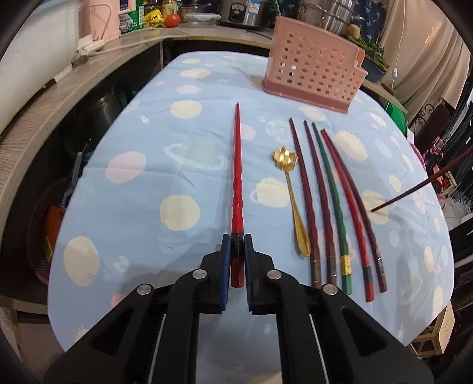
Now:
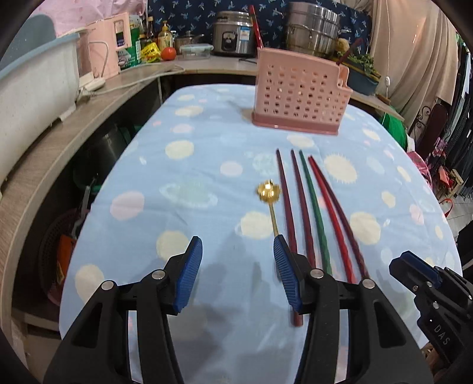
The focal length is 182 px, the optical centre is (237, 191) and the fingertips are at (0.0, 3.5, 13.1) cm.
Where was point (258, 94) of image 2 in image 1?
[273, 62]
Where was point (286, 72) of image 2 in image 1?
[305, 43]
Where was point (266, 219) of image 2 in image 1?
[283, 187]
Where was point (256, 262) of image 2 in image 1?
[273, 232]
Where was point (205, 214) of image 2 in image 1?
[216, 177]
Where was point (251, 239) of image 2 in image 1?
[268, 207]
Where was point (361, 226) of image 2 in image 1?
[372, 205]
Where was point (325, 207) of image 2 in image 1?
[339, 181]
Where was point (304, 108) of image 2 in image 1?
[318, 82]
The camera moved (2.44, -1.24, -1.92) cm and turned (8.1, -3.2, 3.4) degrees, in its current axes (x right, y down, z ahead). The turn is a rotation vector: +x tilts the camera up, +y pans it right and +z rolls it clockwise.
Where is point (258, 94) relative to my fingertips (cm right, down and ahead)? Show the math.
Match in image 1: (273, 62)
Lens distortion: too large to triangulate
Estimated depth ~ 28.2 cm
Right of the camera ~ 3.7 cm
Down from the camera ~ -16.8 cm
Offset = (right, down, depth) - fingertips = (3.7, -16.8, 28.2) - (0.0, 3.5, 13.1) = (3.7, -20.3, 15.1) cm
Would closing now pinch that exact spot? no
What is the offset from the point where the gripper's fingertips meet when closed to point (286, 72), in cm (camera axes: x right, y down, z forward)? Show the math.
Match in image 1: (305, 43)
Lens distortion: too large to triangulate
Estimated depth ~ 23.9 cm
Right of the camera ~ 8.0 cm
Down from the camera ~ -19.1 cm
Offset = (right, down, depth) - fingertips = (8.0, -19.1, 23.9) - (0.0, 3.5, 13.1) = (8.0, -22.6, 10.8) cm
Would closing now pinch that exact spot? no
